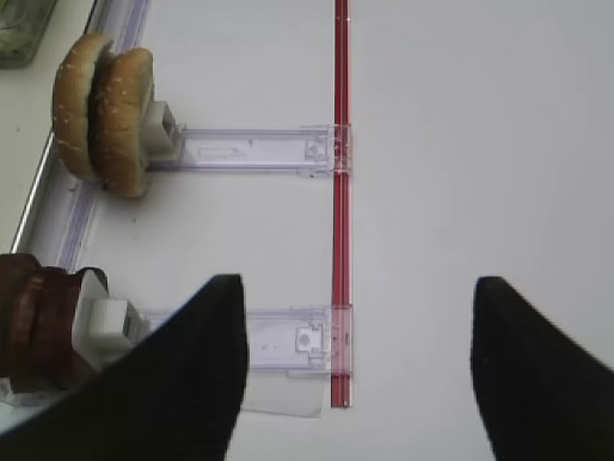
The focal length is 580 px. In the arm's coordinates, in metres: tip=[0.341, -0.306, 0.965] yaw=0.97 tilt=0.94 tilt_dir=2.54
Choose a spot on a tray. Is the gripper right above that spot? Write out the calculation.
Tray: at (13, 124)
Going straight down, the gripper lands at: (353, 432)
Gap right in the picture ≈ -0.237 m
Gap up in the picture ≈ 0.193 m
Picture right, in the arm's axes = (cos(yaw), sin(yaw)) = (cos(0.97), sin(0.97)) = (0.565, 0.825)
Picture up, in the arm's axes = (-sin(yaw), cos(yaw)) = (-0.825, 0.565)
Move = gap right * picture right + gap up * picture up = -0.237 * (0.565, 0.825) + 0.193 * (-0.825, 0.565) = (-0.293, -0.086) m
Target = tip + move = (0.341, -0.306) + (-0.293, -0.086) = (0.048, -0.392) m
Length of the move = sqrt((-0.293)^2 + (-0.086)^2) = 0.305 m
Lined up (within 0.02 m)? 0.305 >= 0.02, so no
